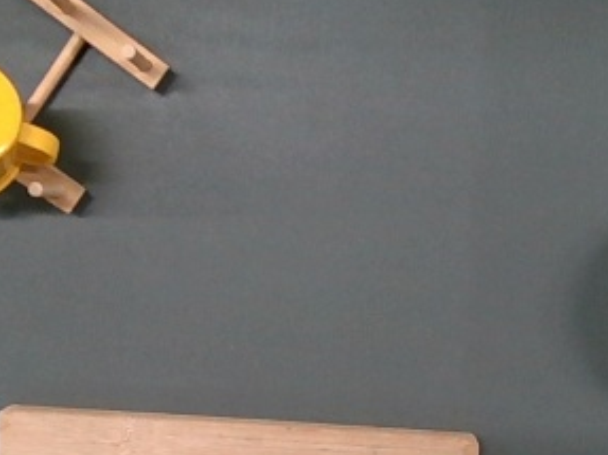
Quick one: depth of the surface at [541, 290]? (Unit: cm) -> Approximately 54.9 cm.
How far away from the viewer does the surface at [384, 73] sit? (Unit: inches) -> 22.0 in.
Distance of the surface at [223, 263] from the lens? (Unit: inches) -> Depth: 22.2 in.
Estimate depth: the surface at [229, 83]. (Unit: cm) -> The depth is 56.4 cm.
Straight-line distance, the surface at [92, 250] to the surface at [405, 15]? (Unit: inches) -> They're about 10.4 in apart.
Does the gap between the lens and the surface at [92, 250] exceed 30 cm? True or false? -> true
